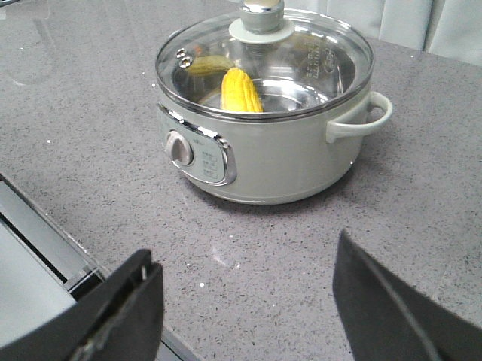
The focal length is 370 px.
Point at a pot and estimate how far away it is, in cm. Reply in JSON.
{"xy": [315, 43], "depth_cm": 47.1}
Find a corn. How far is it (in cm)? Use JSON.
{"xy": [239, 97], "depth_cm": 43.8}
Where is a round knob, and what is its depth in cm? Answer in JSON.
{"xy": [178, 147], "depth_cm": 38.2}
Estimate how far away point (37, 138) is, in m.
0.557
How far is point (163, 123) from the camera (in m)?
0.406
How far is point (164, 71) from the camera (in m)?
0.413
